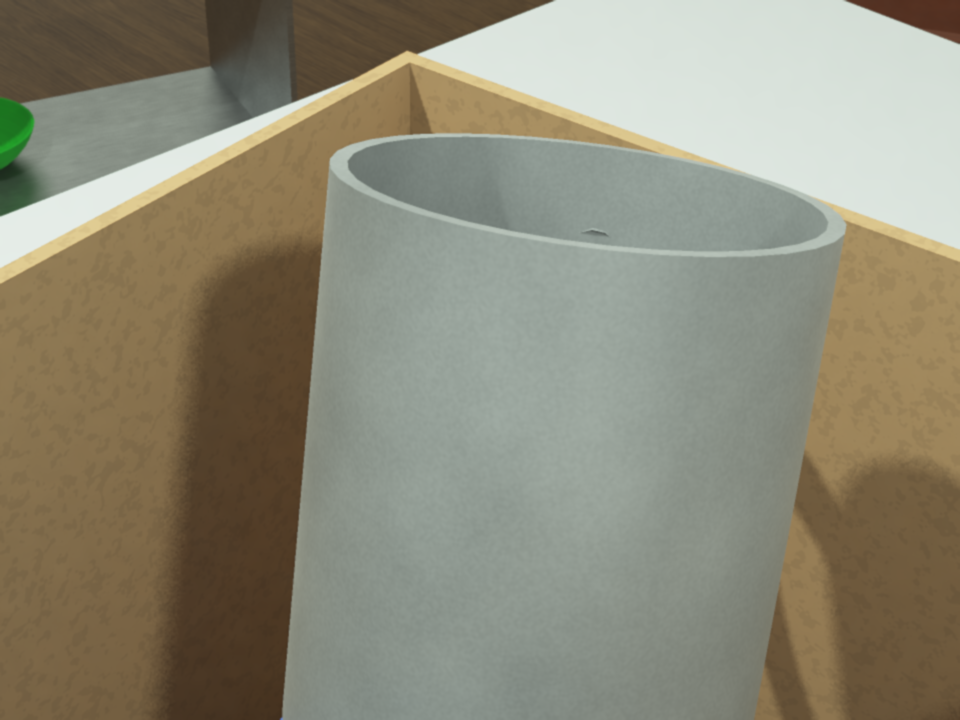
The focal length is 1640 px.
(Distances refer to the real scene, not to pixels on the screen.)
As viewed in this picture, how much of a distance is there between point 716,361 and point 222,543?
0.205 metres

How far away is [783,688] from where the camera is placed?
43.0 centimetres

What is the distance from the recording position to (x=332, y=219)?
26.9 cm

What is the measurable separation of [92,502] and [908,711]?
20.5cm

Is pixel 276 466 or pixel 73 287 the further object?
pixel 276 466

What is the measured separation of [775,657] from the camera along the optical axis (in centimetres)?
42.7

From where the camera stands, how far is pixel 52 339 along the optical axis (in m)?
0.342

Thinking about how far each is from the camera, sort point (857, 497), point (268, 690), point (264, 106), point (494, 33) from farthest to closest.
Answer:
point (264, 106) > point (494, 33) > point (268, 690) > point (857, 497)

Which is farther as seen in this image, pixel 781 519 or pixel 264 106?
pixel 264 106

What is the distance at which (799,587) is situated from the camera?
40.9 cm

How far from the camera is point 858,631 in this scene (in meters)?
0.404

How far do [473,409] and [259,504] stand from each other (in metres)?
0.189

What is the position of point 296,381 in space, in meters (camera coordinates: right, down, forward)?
(-0.047, 0.006, 0.419)

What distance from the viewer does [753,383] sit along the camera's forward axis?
10.01 inches

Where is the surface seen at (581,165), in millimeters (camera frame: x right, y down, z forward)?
(20, -38, 321)

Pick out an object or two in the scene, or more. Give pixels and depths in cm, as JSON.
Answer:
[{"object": "mug", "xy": [551, 431], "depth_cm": 24.7}]

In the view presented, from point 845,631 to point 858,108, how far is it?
515 mm

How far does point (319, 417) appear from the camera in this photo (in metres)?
0.276
